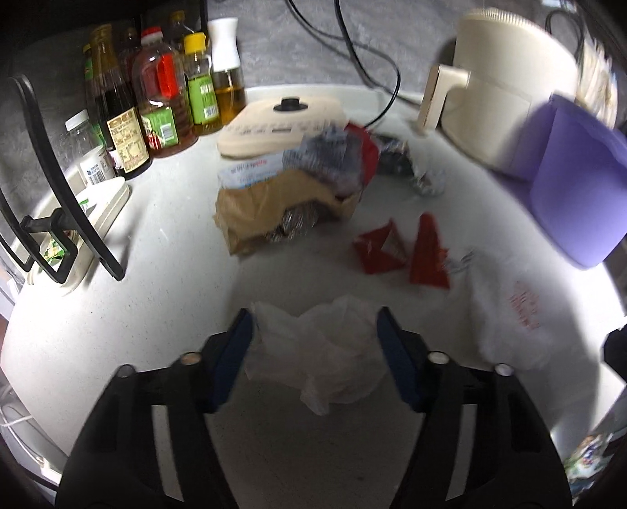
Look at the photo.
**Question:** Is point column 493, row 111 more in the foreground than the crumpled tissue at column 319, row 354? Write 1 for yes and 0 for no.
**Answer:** 0

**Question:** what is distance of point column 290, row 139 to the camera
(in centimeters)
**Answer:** In this image, the depth of point column 290, row 139 is roughly 25.4 cm.

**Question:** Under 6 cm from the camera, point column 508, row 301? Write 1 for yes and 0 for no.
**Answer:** 0

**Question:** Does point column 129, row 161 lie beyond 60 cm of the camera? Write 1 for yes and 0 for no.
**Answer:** 0

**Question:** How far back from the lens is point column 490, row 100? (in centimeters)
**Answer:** Seen from the camera, point column 490, row 100 lies at a depth of 21.6 cm.

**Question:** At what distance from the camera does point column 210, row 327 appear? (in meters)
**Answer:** Measured from the camera, point column 210, row 327 is 0.138 m away.

